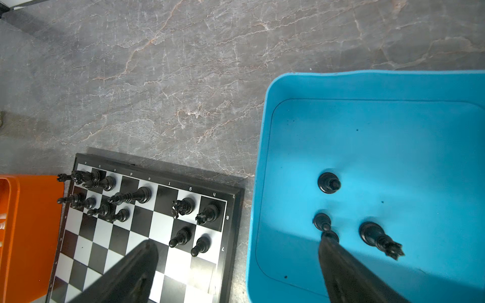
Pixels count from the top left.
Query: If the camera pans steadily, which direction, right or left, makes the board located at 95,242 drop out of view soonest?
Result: Right.
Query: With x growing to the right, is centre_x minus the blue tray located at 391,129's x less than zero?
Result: Yes.
